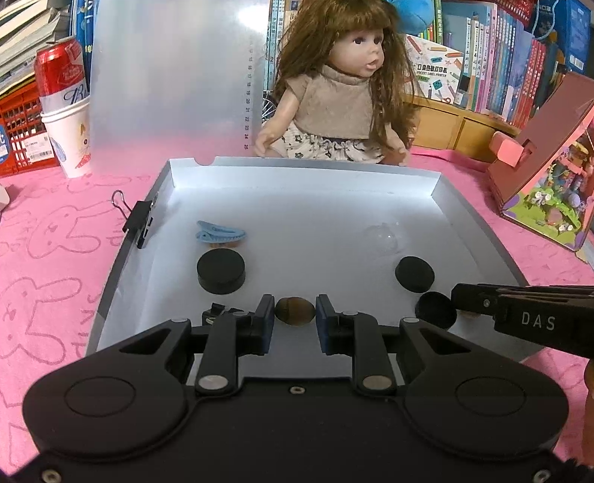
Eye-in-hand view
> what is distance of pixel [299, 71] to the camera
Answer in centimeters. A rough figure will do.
about 27 cm
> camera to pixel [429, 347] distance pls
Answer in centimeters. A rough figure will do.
about 7 cm
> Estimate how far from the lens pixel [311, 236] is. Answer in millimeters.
about 234 mm
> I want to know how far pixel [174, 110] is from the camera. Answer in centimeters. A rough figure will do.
about 28 cm
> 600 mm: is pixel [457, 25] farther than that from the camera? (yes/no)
no
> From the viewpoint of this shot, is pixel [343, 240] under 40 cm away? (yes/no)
yes
